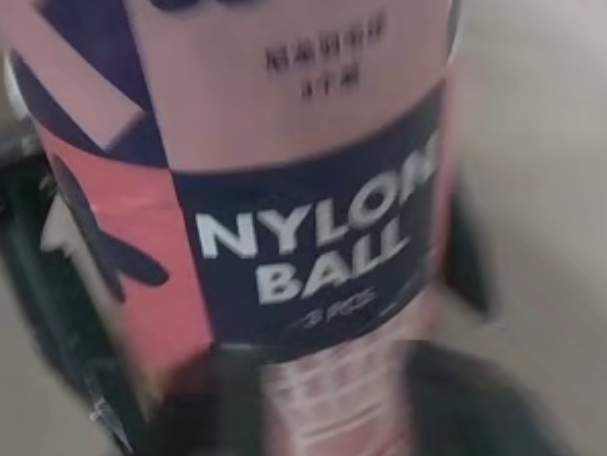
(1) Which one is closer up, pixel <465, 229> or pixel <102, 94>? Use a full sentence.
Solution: Between pixel <465, 229> and pixel <102, 94>, the one closer to the camera is pixel <102, 94>.
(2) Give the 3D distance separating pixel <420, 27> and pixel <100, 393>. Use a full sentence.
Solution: The estimated distance from pixel <100, 393> to pixel <420, 27> is 8.9 cm.
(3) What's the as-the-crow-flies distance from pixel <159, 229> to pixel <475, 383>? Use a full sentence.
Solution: Pixel <475, 383> lies at a distance from pixel <159, 229> of about 4.1 cm.
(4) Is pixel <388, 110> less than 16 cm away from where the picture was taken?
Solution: Yep
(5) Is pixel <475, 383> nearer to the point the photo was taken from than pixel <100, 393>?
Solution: Yep
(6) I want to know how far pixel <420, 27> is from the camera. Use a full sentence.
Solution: Pixel <420, 27> lies at roughly 9.2 cm from the camera.
